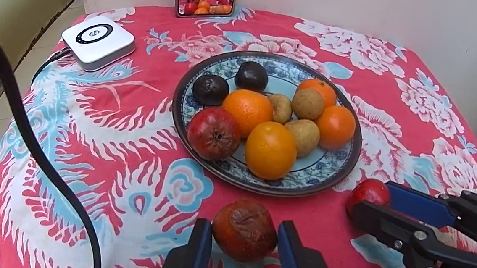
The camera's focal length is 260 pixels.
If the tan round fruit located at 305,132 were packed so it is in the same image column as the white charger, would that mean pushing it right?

no

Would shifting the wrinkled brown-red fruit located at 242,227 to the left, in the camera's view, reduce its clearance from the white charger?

yes

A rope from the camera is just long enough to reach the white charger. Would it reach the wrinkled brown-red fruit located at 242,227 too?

yes

